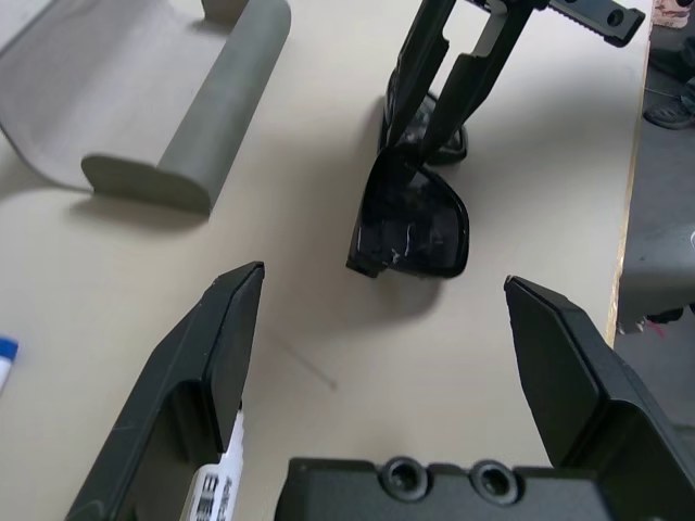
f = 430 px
What depth would a depth sensor at the camera report for the point at (127, 132)? Measure in millimetres. Return JSON. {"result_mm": 223}
Can you see whether the point at (617, 180) or the point at (163, 499) is farther from the camera? Return JSON. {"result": "point at (617, 180)"}
Would the point at (380, 290) be farther from the viewpoint than the point at (362, 94)? Return JSON. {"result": false}
depth of the point at (414, 157)
Measure in millimetres. Return JSON. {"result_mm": 211}
Calculate the distance from the point at (414, 157) to the point at (362, 94). Measure in millimetres. Return JSON. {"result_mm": 74}
